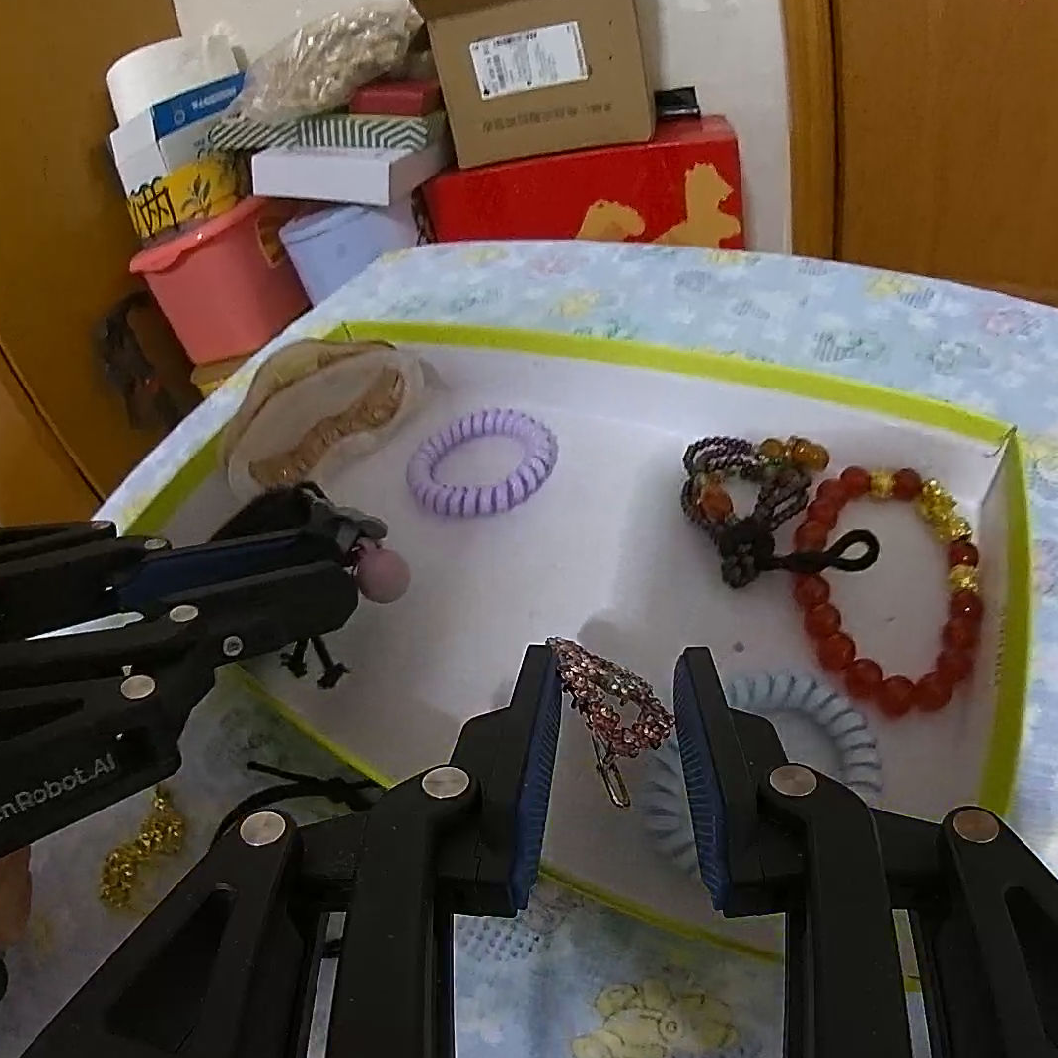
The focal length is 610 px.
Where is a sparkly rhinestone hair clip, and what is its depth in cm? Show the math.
Location: (610, 705)
Opposite edges: (584, 724), (656, 695)
Size in pixels = √((656 - 584)² + (724 - 695)²) = 78 px
Actual size ≈ 1.6 cm
Depth = focal length · actual size / size in pixels = 610 · 1.6 / 78 = 12.5 cm
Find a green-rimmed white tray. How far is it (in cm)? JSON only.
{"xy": [1017, 600], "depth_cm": 11.9}
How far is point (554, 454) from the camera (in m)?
0.212
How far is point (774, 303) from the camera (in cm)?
27.1
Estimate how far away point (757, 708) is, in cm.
13.8
